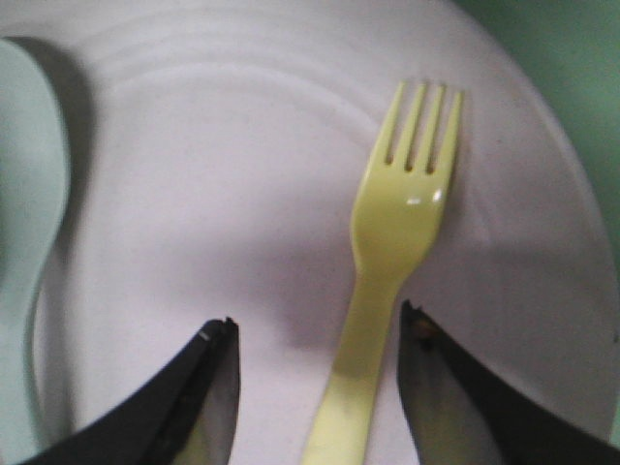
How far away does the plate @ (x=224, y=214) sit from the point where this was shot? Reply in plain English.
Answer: Roughly 158 mm from the viewpoint.
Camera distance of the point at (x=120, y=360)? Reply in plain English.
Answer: About 169 mm from the camera.
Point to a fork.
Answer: (x=392, y=263)
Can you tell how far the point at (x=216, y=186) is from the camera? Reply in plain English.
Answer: Looks like 157 mm.
